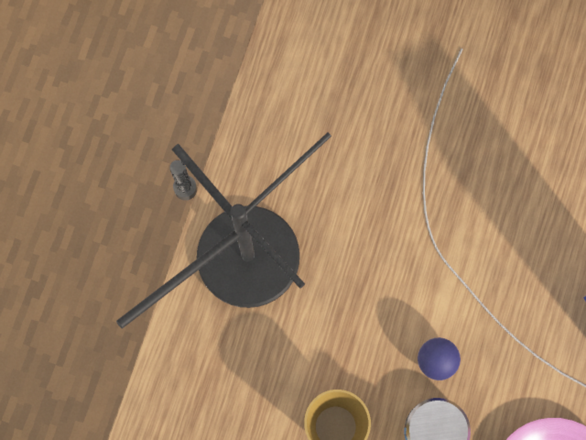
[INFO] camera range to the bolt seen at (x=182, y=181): 4.8 ft.
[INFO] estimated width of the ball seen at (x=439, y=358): 0.2 ft.
